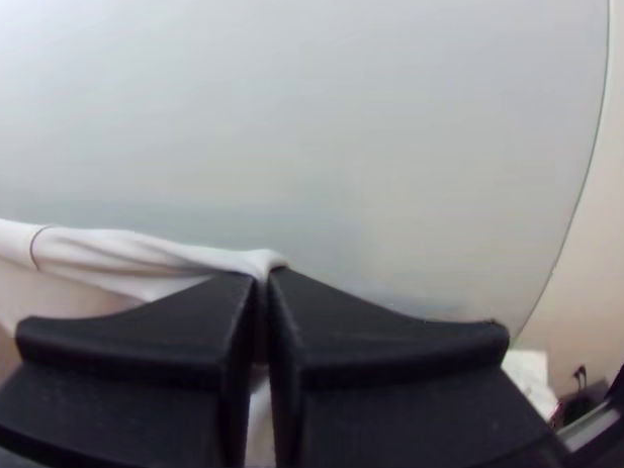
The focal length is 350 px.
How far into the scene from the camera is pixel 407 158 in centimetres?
39.7

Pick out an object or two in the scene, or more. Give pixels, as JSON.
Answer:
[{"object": "t-shirt", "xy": [82, 253]}]

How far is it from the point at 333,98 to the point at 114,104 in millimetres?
273

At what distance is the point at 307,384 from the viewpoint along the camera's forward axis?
4.1cm

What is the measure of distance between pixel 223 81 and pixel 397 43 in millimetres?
202

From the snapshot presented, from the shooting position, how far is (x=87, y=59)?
33.1 centimetres

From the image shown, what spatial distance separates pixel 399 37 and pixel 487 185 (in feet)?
0.718

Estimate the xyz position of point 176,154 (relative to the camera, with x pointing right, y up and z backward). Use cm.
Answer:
(-16.7, 9.7, -39.8)

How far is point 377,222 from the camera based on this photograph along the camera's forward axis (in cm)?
44.1

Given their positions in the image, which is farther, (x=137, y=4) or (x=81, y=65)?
(x=81, y=65)

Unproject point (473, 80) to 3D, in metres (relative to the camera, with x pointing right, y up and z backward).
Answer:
(0.196, 0.169, -0.347)

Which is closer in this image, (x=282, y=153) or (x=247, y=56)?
(x=247, y=56)

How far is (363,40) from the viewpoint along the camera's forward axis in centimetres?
33.0

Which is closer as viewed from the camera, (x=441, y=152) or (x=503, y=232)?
(x=441, y=152)

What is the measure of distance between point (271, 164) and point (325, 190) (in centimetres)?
7.2

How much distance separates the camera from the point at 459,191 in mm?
418

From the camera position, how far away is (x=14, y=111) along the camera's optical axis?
1.178 feet

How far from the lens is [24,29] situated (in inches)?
11.64
